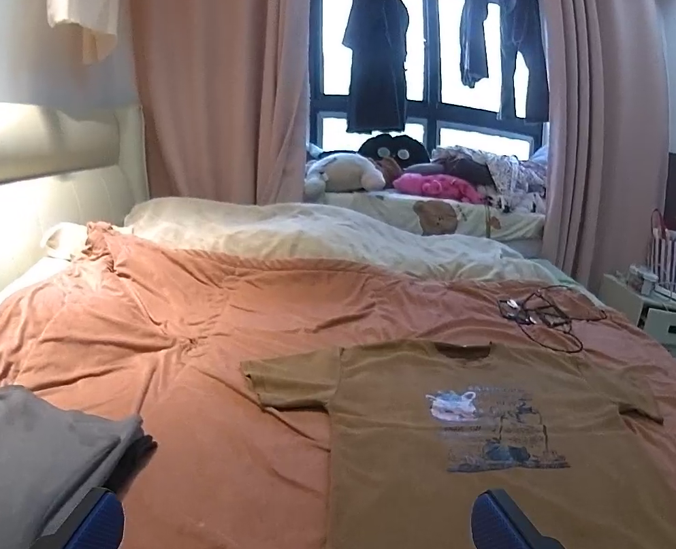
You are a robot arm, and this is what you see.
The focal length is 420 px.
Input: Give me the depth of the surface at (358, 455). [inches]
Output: That's 19.8 inches.
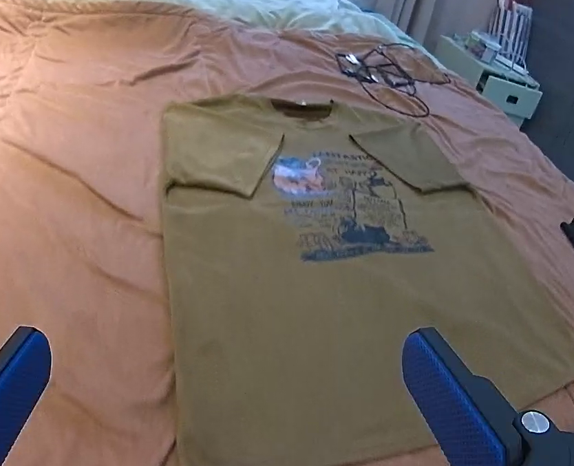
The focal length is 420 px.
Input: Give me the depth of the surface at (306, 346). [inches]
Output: That's 15.4 inches.
